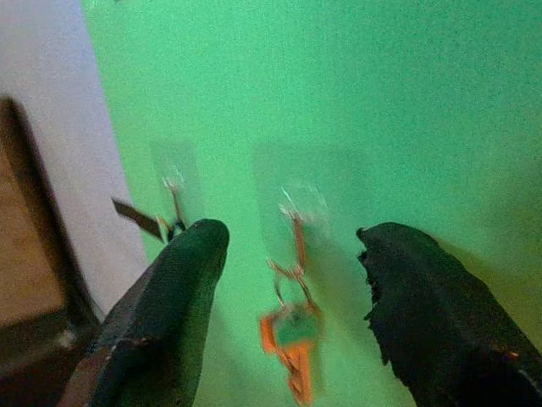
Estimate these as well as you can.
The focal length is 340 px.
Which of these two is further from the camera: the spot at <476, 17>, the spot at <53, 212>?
The spot at <53, 212>.
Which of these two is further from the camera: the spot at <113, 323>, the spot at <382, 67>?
The spot at <382, 67>.
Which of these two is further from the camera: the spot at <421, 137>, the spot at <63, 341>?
The spot at <63, 341>.
